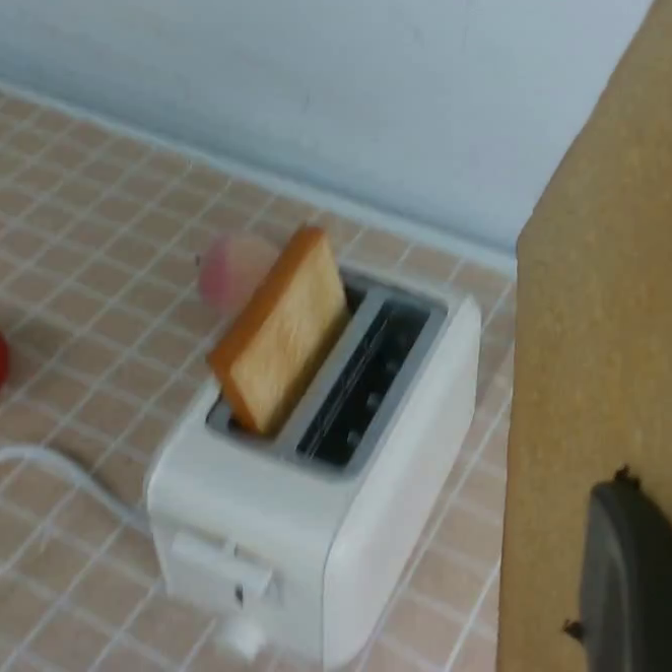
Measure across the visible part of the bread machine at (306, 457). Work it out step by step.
Physical size ≈ 23.0 cm
Endpoints: (225, 621), (397, 277)
Size in pixels = √((397 − 225)² + (621 − 277)²) = 385 px
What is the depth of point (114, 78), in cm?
92.9
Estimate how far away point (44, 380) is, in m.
0.737
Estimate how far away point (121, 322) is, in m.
0.774
